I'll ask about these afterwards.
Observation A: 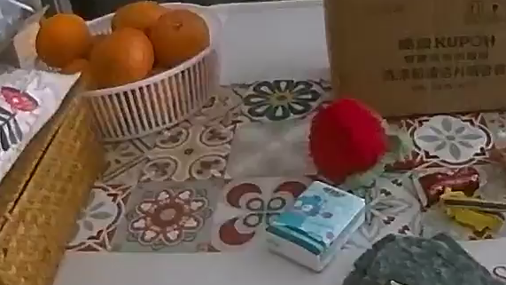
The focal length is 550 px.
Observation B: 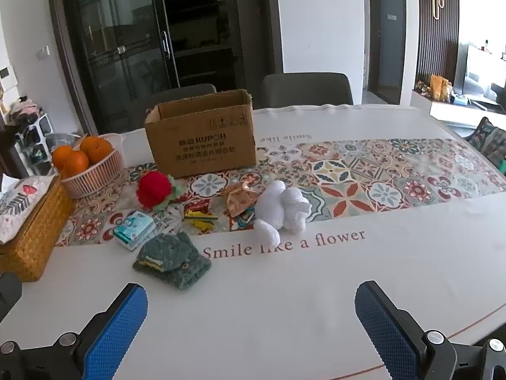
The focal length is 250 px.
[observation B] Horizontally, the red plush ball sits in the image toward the left.
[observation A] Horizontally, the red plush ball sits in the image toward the right.
